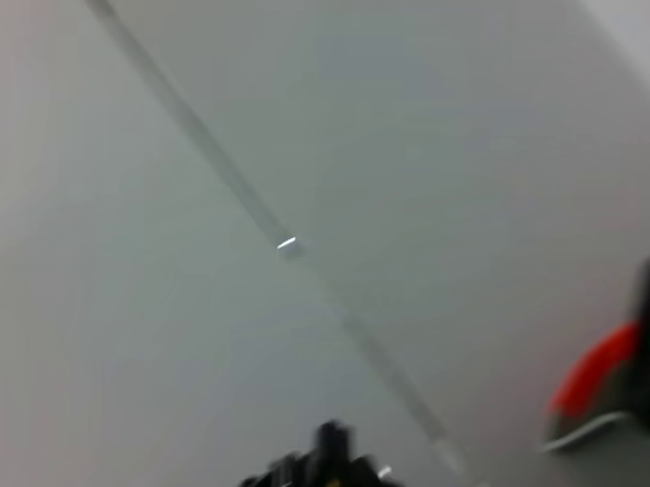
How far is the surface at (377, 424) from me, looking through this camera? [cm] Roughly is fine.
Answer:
Around 80 cm.
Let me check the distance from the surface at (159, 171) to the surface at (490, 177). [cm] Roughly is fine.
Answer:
Around 34 cm.
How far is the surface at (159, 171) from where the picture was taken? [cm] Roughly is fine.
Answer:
Around 83 cm.
